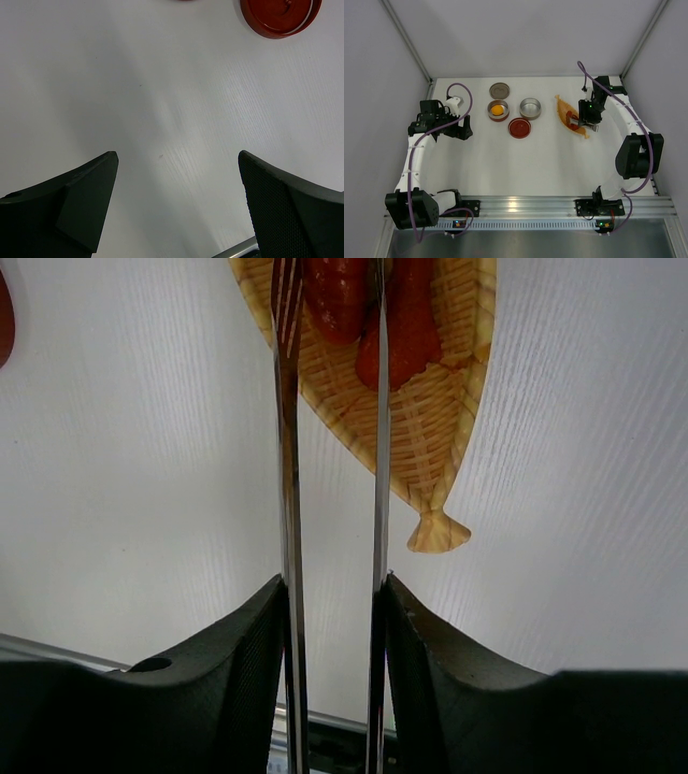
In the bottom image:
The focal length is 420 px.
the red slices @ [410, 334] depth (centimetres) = 18
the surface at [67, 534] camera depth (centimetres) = 34
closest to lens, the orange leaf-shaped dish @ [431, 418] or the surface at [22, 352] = orange leaf-shaped dish @ [431, 418]
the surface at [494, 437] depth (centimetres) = 23
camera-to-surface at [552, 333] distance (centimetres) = 20
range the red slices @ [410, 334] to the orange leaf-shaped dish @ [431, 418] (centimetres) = 4
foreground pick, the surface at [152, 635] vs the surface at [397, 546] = surface at [397, 546]
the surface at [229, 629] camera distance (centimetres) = 9
